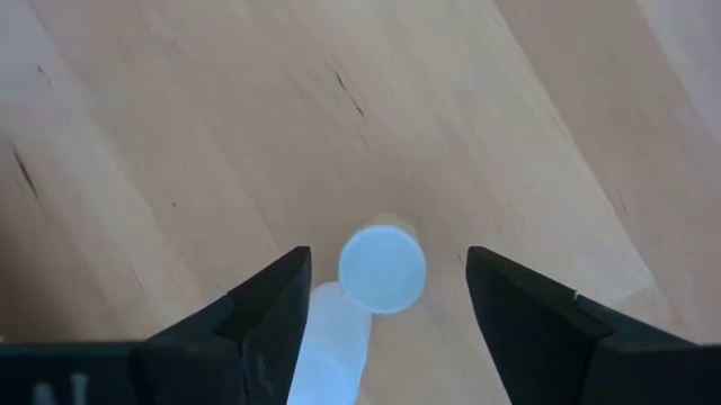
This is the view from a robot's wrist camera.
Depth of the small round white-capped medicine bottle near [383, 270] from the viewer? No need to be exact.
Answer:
11 centimetres
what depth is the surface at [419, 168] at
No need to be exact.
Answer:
17 centimetres
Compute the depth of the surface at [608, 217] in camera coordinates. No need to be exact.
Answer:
16 centimetres
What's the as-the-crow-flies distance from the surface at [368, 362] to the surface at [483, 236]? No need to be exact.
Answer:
8 centimetres
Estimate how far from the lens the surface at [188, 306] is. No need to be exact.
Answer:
18 centimetres
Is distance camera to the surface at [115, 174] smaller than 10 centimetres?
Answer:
No
